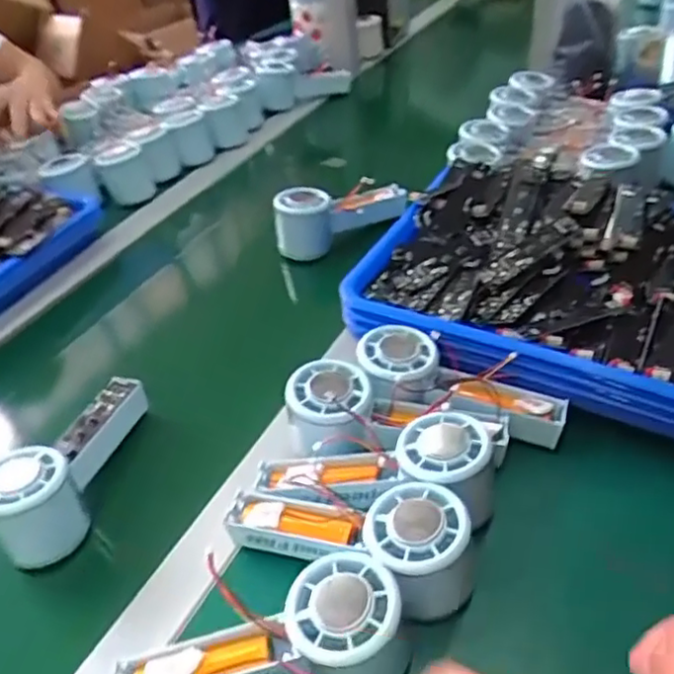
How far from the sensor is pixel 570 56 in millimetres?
938

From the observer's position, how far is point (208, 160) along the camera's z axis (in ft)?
2.982

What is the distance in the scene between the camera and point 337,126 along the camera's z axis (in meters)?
1.183

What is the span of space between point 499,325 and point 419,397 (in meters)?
0.099

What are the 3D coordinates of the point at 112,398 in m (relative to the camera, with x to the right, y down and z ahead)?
(-0.173, 0.048, 0.502)

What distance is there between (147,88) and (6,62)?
0.757 ft

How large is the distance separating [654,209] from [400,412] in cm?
29.7

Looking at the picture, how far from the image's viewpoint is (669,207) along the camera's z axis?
561 millimetres

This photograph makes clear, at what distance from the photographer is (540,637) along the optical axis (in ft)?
1.244

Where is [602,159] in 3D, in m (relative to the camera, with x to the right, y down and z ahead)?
(0.287, -0.192, 0.695)

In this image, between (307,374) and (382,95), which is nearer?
(307,374)

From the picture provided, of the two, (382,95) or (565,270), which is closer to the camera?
(565,270)

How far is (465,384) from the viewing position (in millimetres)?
458

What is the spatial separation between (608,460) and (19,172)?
798 mm

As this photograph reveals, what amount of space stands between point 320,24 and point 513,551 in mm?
1048

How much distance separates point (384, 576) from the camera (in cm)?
32.7

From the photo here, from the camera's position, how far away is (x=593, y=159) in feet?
2.274

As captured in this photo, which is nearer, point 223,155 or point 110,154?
point 110,154

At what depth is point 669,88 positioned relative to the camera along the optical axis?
840mm

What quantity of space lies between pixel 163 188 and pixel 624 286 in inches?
23.69

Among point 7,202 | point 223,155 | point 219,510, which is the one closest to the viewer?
point 219,510

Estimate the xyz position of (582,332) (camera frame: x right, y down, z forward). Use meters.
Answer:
(0.184, -0.003, 0.479)

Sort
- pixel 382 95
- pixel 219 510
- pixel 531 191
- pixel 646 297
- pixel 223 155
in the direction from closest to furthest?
pixel 219 510 → pixel 646 297 → pixel 531 191 → pixel 223 155 → pixel 382 95
